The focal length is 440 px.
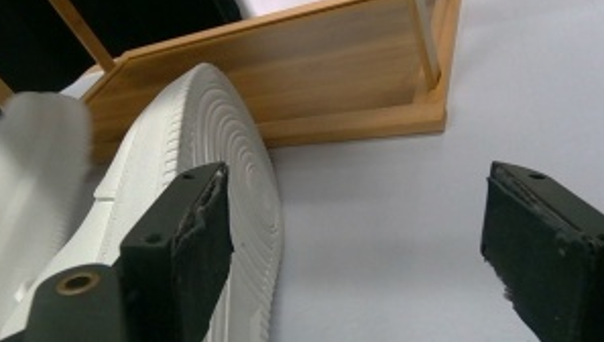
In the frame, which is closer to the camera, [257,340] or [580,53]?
[257,340]

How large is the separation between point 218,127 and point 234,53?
10.66 inches

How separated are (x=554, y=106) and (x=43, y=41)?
5.411 feet

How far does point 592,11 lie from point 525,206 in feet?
0.971

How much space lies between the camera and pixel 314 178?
0.962 ft

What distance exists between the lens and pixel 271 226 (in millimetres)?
256

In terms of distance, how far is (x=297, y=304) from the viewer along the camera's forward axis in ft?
0.755

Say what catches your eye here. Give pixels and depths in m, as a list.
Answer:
- ribbed sole (253, 212): 0.239 m

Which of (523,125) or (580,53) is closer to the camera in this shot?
(523,125)

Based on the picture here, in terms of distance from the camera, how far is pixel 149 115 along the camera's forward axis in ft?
0.691

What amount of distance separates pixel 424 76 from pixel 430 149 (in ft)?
0.227

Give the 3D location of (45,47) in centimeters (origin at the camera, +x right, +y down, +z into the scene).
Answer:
(-85.7, -41.3, 150.0)

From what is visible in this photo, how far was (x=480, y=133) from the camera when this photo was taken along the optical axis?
0.858 feet

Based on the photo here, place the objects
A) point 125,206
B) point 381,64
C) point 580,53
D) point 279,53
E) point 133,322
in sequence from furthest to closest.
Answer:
point 279,53 > point 381,64 > point 580,53 > point 125,206 > point 133,322

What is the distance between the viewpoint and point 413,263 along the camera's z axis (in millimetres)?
219

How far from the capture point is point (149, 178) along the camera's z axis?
0.180 meters

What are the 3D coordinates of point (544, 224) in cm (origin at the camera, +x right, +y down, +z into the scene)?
(4.3, 0.9, 7.6)

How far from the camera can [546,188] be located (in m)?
0.085
